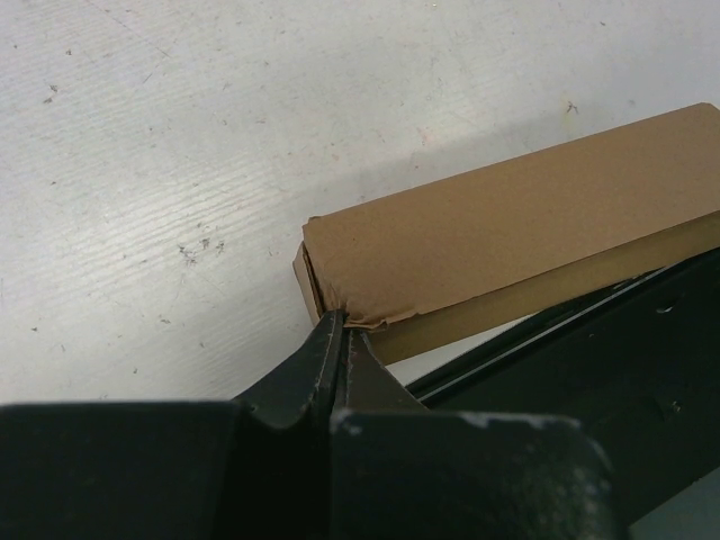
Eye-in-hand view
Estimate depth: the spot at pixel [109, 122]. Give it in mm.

221 millimetres.

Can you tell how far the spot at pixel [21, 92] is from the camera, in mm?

212 millimetres.

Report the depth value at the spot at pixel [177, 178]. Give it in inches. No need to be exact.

9 inches.

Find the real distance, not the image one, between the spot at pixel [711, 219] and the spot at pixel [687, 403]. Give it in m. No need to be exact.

0.18 metres.

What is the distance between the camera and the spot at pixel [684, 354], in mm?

295 millimetres.

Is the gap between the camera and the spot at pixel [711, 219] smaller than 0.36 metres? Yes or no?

Yes.

